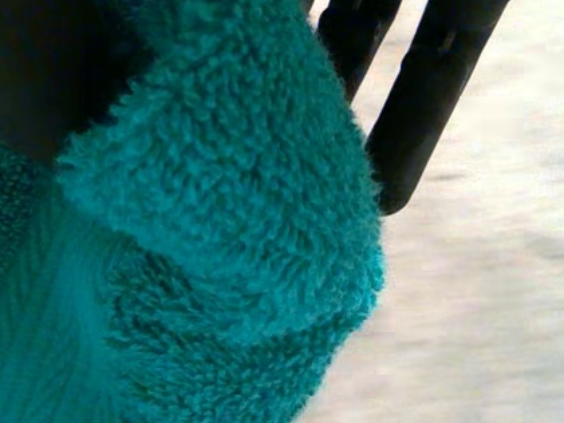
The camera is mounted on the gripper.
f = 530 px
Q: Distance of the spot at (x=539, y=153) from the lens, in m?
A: Looks like 0.583 metres.
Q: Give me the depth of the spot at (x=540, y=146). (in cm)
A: 58.6 centimetres or so.
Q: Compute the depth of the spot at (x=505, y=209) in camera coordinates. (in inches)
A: 22.1 inches.
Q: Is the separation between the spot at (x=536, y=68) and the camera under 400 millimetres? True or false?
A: false
